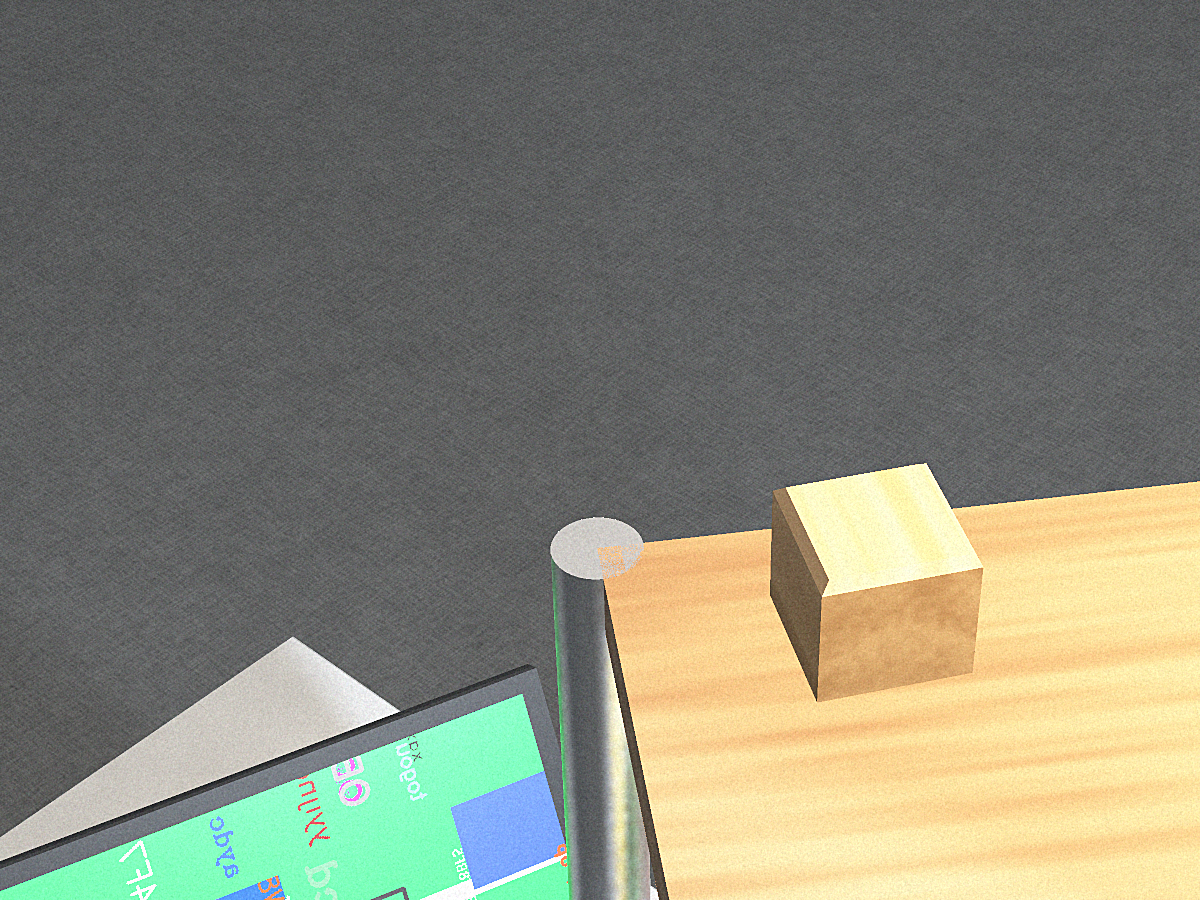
Given the spot at (13, 889) and the spot at (610, 570), the farther one from the lens is the spot at (13, 889).
From the lens, the cube at pixel (874, 581) is about 31.9 cm away.
Straight-line distance, the cube at pixel (874, 581) to the spot at (556, 722): 179.7 cm.
From the lens, the spot at (487, 799) is about 94.9 cm away.
